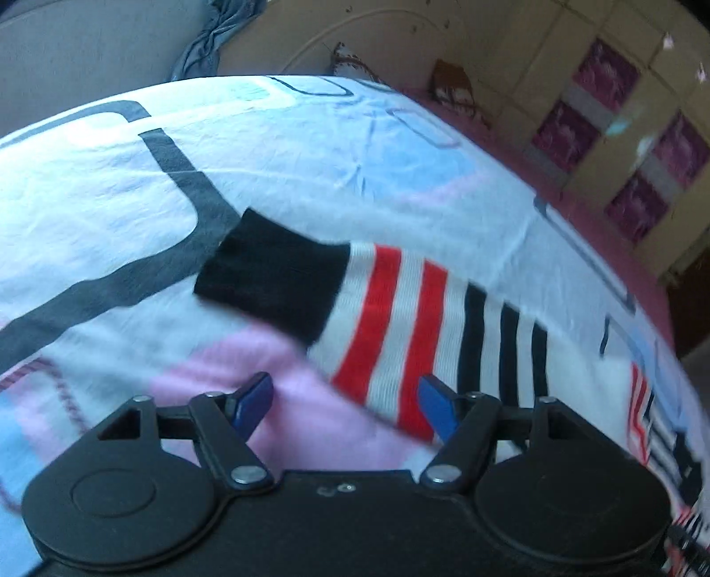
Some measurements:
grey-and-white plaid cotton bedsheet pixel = No grey-and-white plaid cotton bedsheet in this image
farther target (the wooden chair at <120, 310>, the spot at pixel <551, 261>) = Wooden chair not visible
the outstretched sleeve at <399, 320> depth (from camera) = 16.8 cm
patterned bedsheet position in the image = <310, 146>
